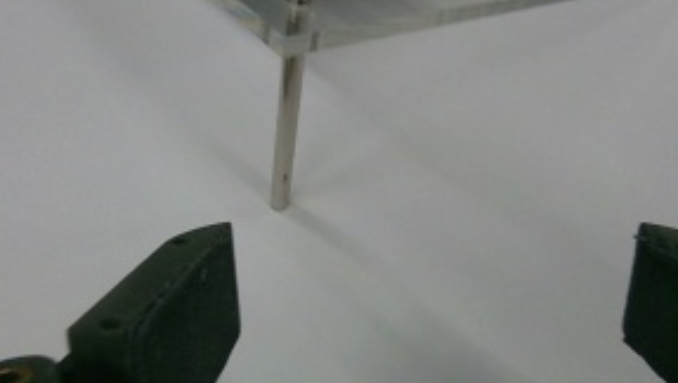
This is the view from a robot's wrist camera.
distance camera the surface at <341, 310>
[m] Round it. around 0.14 meters
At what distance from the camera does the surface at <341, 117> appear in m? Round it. around 0.19 meters
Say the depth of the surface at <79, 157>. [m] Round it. around 0.19 meters
